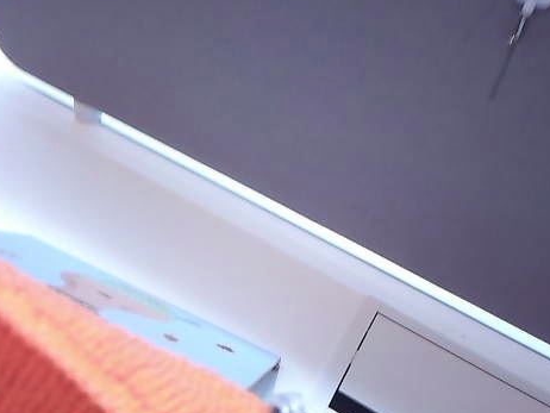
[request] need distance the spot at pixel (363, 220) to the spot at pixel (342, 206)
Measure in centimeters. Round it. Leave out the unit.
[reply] 2
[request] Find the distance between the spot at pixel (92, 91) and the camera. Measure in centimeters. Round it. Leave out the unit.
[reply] 49
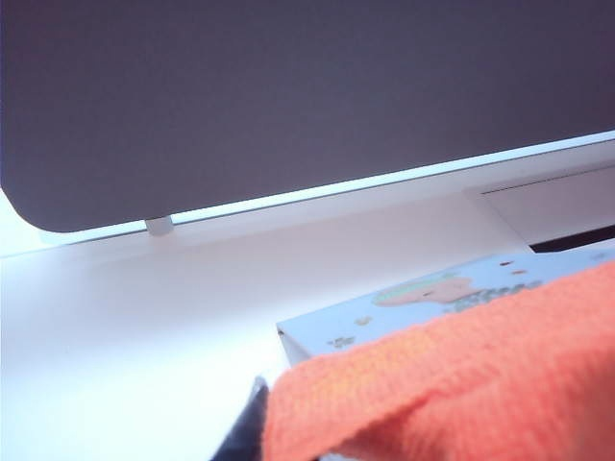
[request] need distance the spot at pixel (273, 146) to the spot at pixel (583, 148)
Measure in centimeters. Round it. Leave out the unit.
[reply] 36
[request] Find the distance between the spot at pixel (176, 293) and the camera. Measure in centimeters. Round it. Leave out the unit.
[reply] 36
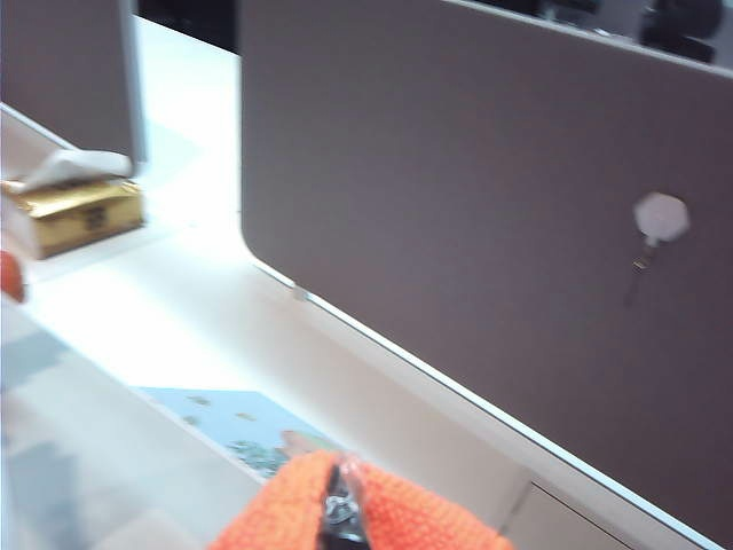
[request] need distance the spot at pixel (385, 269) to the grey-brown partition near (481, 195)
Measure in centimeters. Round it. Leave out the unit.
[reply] 14
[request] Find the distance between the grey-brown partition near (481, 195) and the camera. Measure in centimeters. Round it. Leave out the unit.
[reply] 42
